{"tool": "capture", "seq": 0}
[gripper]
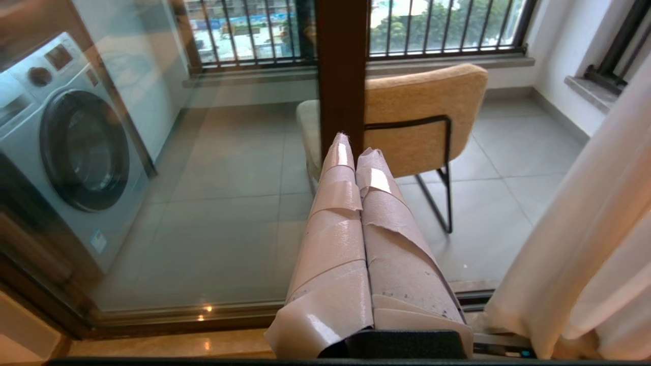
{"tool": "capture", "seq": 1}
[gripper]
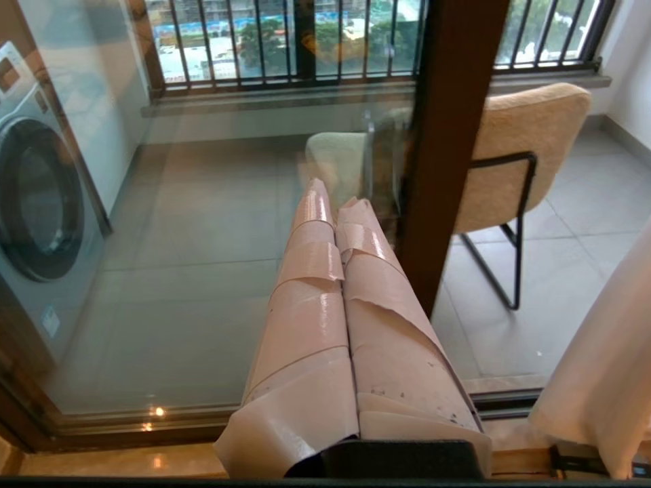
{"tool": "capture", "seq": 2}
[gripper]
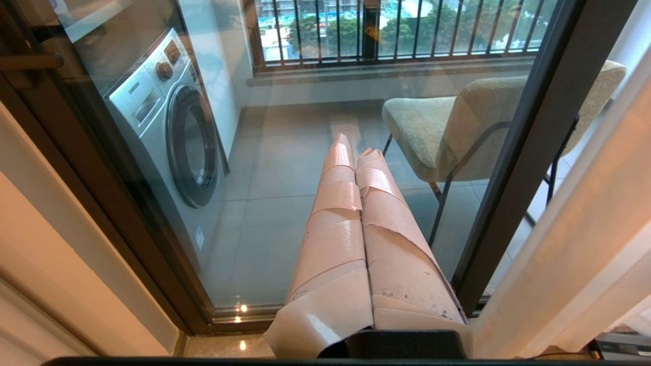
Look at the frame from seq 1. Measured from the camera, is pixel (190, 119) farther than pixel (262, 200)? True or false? False
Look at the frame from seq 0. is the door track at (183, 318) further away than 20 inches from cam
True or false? True
